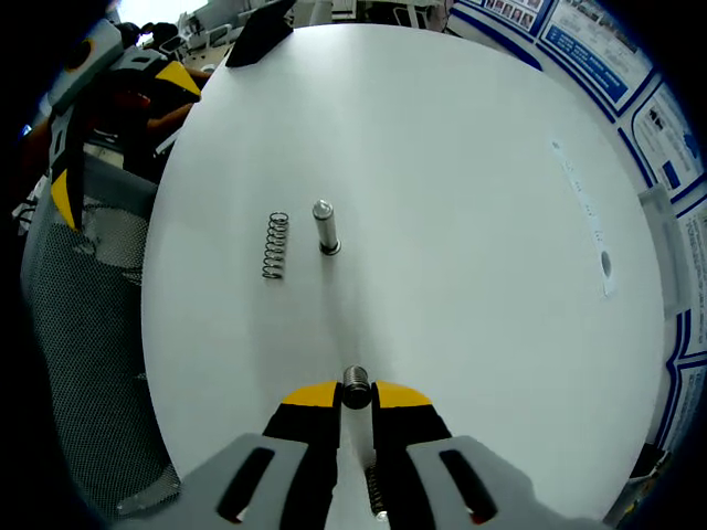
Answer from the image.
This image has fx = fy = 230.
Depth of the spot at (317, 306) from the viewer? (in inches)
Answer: 6.7 in
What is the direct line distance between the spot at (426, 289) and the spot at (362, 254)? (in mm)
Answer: 57 mm
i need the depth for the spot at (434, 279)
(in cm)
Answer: 17.9 cm
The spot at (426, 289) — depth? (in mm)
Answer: 176 mm
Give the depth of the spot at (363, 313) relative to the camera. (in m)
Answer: 0.170 m
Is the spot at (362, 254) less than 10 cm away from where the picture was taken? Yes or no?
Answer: no
